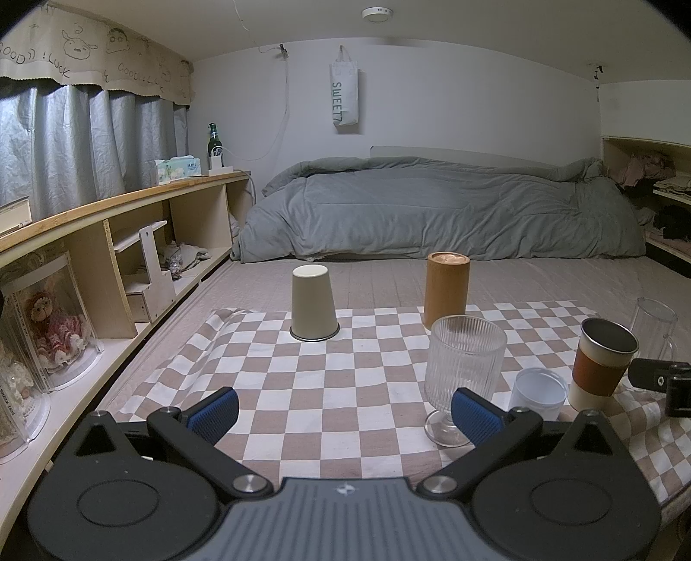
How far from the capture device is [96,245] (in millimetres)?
467

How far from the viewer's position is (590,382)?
0.29 metres

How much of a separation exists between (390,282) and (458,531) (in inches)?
35.84

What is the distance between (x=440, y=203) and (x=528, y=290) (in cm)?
48.6

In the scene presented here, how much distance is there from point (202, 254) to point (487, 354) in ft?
3.30

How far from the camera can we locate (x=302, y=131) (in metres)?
1.29

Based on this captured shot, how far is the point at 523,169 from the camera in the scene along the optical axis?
1275 mm

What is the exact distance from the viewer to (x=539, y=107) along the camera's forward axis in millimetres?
1192

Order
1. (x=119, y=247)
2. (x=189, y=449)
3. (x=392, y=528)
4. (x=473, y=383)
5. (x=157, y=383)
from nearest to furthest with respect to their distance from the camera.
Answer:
(x=392, y=528), (x=189, y=449), (x=473, y=383), (x=157, y=383), (x=119, y=247)

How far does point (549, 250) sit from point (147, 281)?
1372 millimetres

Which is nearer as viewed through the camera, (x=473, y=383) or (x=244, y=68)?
(x=473, y=383)

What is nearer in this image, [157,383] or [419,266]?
[157,383]

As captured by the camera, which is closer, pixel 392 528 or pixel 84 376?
pixel 392 528

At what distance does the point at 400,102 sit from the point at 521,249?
2.790 feet

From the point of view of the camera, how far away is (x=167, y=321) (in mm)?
690

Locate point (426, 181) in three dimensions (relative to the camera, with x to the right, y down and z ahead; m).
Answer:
(0.335, -0.543, 1.208)

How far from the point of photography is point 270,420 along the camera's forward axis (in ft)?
1.16

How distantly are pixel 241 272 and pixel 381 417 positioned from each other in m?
0.79

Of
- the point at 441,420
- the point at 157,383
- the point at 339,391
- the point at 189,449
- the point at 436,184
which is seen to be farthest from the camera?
the point at 436,184

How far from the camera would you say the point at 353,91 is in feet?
3.70

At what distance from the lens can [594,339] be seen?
315 millimetres

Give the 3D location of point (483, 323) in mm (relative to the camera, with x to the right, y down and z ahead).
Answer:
(135, 10, 294)

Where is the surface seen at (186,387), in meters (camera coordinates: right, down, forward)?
(-0.245, 0.113, 0.447)
